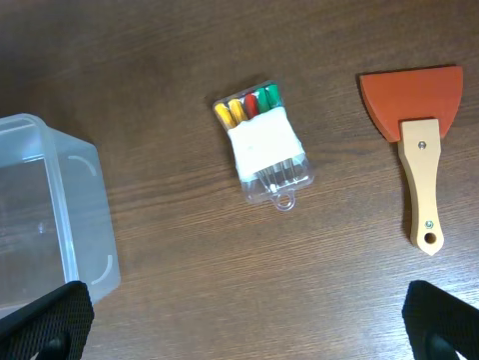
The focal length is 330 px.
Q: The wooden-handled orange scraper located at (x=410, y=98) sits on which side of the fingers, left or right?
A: right
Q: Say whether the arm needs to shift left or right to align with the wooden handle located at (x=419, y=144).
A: right
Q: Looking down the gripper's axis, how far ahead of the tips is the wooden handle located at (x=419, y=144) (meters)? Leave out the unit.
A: 0.227
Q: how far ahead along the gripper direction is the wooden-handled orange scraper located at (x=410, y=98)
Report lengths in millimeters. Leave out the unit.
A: 253
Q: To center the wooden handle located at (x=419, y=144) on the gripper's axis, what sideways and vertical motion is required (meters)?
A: right 0.170, down 0.028
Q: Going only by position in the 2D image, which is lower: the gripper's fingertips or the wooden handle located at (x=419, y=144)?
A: the gripper's fingertips
